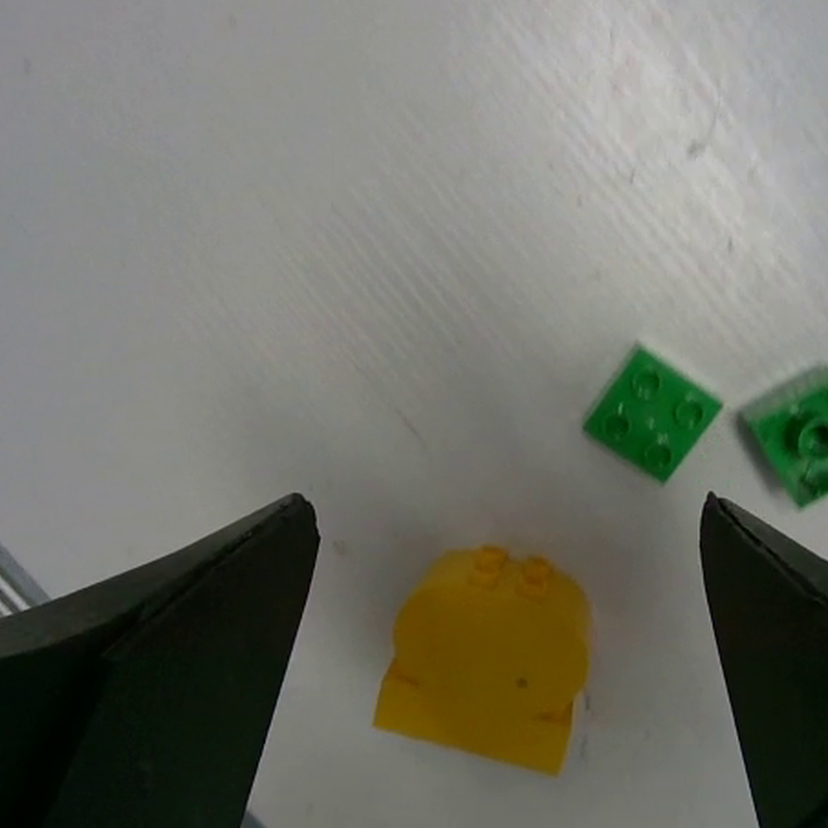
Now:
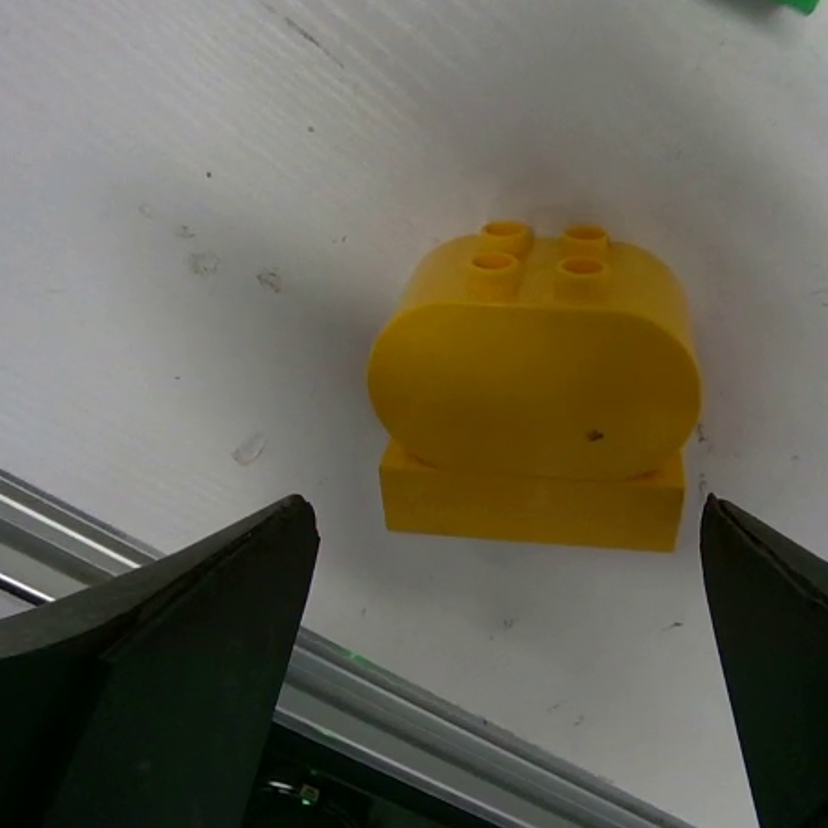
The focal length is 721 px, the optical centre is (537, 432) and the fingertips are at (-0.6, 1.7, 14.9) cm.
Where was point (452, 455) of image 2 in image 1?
[430, 679]
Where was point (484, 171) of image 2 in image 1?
[487, 515]
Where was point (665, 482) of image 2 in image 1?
[559, 725]
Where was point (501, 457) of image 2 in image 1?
[461, 686]
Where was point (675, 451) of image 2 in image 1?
[567, 702]
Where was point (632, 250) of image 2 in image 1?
[563, 576]
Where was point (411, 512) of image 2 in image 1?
[392, 715]
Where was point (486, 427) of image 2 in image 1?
[457, 664]
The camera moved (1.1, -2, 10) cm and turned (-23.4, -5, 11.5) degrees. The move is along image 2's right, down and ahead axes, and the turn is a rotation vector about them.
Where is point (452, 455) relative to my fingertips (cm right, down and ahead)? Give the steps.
Match in image 1: (430, 679)
Lens distortion: small
Without the rotation = (430, 679) rotated by (23.4, 5, -11.5) degrees = (518, 385)
Disparity in y = 385 − 455 = -70 px
Pixels from centre = 385 − 432 = -47 px
Depth = (focal length × move down − pixels from centre × move ahead) / disparity = (721 × (-2) − (-47) × 10) / (-70) = (-1442 − (-470)) / (-70) = -972 / (-70) = 13.9 cm
Right of the camera = (x − centre x) × depth / focal length = (452 − 537) × 13.9 / 721 = -1.6 cm
Down from the camera = (y − centre y) × depth / focal length = (455 − 432) × 13.9 / 721 = 0.4 cm
From the fingertips = (right, down, depth) − fingertips = (-1.6, 0.4, 13.9) − (-0.6, 1.7, 14.9) = (-1.0, -1.3, -1.0) cm
Between the fingers? maybe
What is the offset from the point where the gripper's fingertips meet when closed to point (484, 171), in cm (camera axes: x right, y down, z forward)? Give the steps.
Match in image 1: (487, 515)
Lens distortion: small
Without the rotation = (487, 515) rotated by (23.4, 5, -11.5) degrees = (537, 218)
Disparity in x = 537 − 484 = 53 px
Pixels from centre = 537 − 537 = 0 px
Depth = (focal length × move right − pixels from centre × move ahead) / disparity = (721 × 1.1 − 0 × 10) / 53 = (793.1 − 0) / 53 = 793.1 / 53 = 15.0 cm
Right of the camera = (x − centre x) × depth / focal length = (484 − 537) × 15.0 / 721 = -1.1 cm
Down from the camera = (y − centre y) × depth / focal length = (171 − 432) × 15.0 / 721 = -5.4 cm
From the fingertips = (right, down, depth) − fingertips = (-1.1, -5.4, 15.0) − (-0.6, 1.7, 14.9) = (-0.5, -7.1, 0.1) cm
Between the fingers? no
